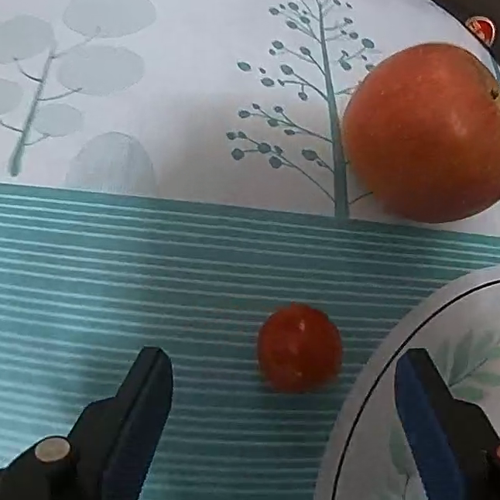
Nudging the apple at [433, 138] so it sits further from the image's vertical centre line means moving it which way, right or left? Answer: right
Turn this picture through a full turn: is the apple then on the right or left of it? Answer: right
